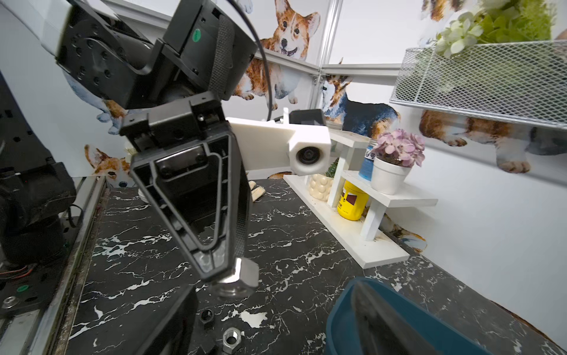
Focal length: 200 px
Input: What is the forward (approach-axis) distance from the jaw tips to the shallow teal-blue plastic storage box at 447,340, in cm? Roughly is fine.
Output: Still 9 cm.
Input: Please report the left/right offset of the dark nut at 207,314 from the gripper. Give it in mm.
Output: Something like 101 mm to the left.
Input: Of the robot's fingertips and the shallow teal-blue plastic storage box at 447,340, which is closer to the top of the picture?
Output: The robot's fingertips are nearer the top of the picture than the shallow teal-blue plastic storage box at 447,340.
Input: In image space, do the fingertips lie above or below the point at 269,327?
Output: In the picture, the fingertips are above the point at 269,327.
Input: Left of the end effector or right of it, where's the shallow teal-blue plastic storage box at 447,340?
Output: right
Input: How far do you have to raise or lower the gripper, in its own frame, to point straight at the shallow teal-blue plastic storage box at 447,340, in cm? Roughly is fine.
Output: Shift 22 cm down.
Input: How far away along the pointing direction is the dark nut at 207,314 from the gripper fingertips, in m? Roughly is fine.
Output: 0.12 m in the pointing direction.
